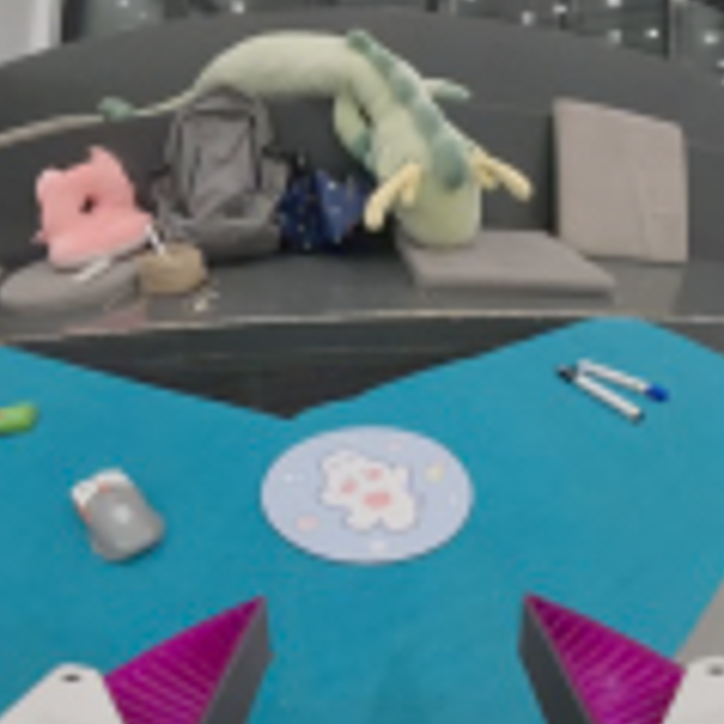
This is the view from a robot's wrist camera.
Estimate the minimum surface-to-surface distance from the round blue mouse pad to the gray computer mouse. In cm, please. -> 10
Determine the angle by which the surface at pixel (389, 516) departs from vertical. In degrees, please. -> 90
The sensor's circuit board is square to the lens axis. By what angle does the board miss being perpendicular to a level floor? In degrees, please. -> 25
